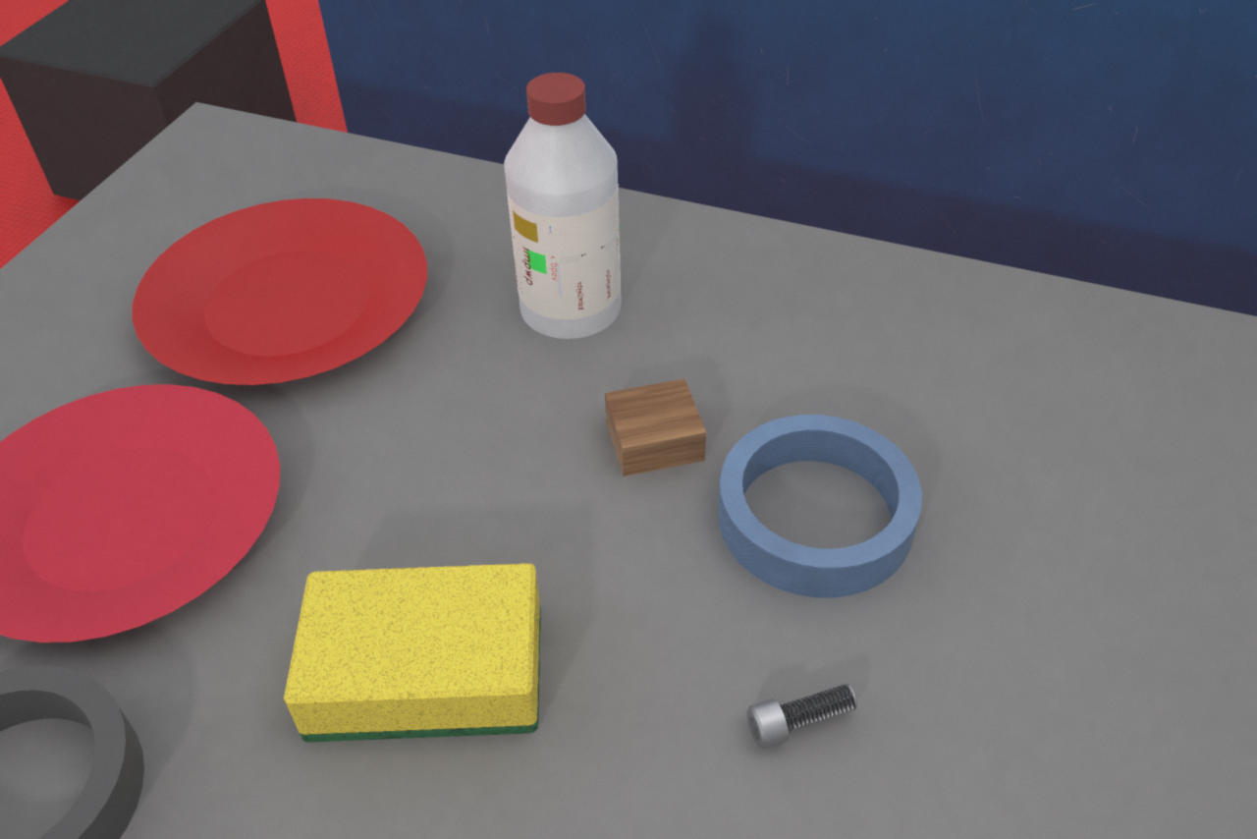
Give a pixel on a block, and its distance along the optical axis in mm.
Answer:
(655, 426), 590 mm

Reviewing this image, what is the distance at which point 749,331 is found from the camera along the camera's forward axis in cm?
67.2

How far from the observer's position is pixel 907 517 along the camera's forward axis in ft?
1.784

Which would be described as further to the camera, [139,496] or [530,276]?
[530,276]

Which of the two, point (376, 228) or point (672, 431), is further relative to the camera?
point (376, 228)

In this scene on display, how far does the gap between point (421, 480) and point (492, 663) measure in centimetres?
14.6

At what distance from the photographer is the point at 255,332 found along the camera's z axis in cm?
67.3

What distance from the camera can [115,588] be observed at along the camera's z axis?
547mm

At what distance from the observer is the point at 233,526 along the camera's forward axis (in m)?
0.563

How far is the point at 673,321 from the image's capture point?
680 mm

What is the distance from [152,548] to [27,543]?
0.063 metres

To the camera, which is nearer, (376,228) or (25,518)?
(25,518)

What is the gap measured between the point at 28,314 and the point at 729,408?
0.428 metres

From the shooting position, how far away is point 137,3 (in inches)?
69.31

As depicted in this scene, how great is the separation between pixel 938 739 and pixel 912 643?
0.157 ft

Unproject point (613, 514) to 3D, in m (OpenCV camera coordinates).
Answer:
(-0.008, 0.048, 0.579)

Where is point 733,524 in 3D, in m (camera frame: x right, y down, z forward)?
(0.050, 0.050, 0.545)

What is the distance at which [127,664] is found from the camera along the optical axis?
523mm
